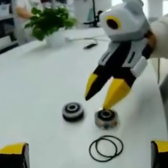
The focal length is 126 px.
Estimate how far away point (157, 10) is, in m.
3.443
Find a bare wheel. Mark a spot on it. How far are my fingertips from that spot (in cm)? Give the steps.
Where the fingertips would meet: at (91, 144), depth: about 11.6 cm
Bare wheel: at (106, 118), depth: about 21.0 cm
Forward = object depth - fingertip depth = 21.0 - 11.6 = 9.4 cm
Right of the fingertips: about 2.9 cm
Down from the fingertips: about -0.2 cm
Distance = sqrt(forward^2 + right^2 + down^2) = sqrt(9.4^2 + 2.9^2 + (-0.2)^2) = 9.8 cm
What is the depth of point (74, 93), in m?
0.319
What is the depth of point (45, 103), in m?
0.288
